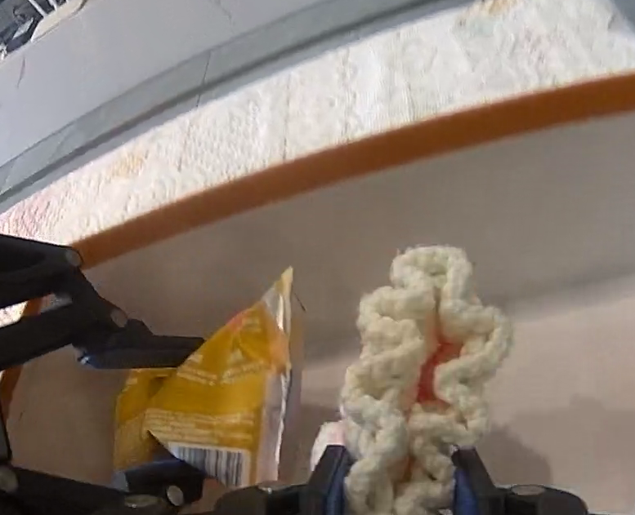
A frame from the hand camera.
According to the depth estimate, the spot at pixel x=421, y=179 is 212 mm from the camera.
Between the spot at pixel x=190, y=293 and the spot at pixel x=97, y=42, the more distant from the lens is the spot at pixel x=97, y=42.
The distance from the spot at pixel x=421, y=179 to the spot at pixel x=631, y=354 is 120 mm.
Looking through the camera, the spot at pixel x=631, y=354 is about 234 mm away.
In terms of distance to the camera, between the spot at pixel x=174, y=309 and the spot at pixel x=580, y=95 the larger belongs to the spot at pixel x=174, y=309.
